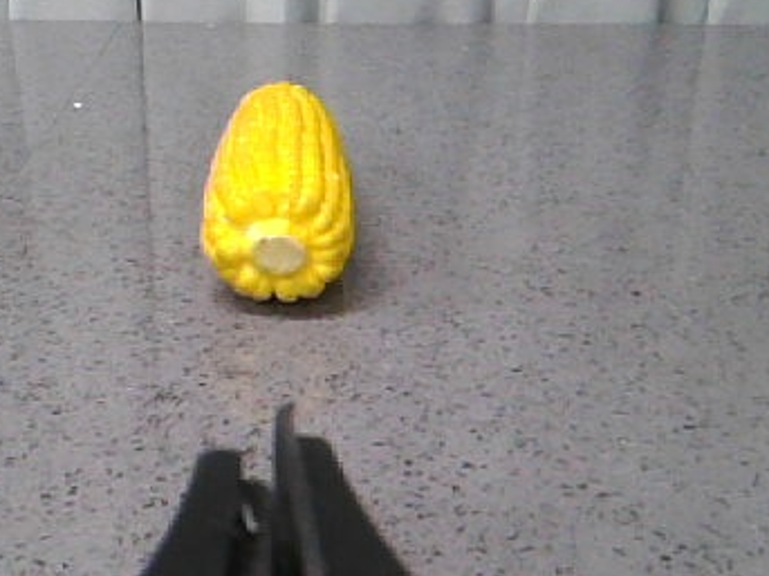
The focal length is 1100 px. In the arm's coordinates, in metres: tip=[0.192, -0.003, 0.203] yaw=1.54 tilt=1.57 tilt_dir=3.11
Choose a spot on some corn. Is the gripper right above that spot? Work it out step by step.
Corn: at (281, 180)
Going straight down, the gripper lands: below the picture
Offset right in the picture: about 0.005 m
Offset up in the picture: about 0.245 m
Picture right, in the arm's axes = (cos(yaw), sin(yaw)) = (cos(1.54), sin(1.54)) = (0.031, 1.000)
Picture up, in the arm's axes = (-sin(yaw), cos(yaw)) = (-1.000, 0.031)
Move = offset right * picture right + offset up * picture up = 0.005 * (0.031, 1.000) + 0.245 * (-1.000, 0.031) = (-0.245, 0.013) m
New position = tip + move = (0.192, -0.003) + (-0.245, 0.013) = (-0.053, 0.010) m
Distance to move = sqrt((-0.245)^2 + 0.013^2) = 0.245 m
Lined up (within 0.02 m)? 0.245 >= 0.02, so no
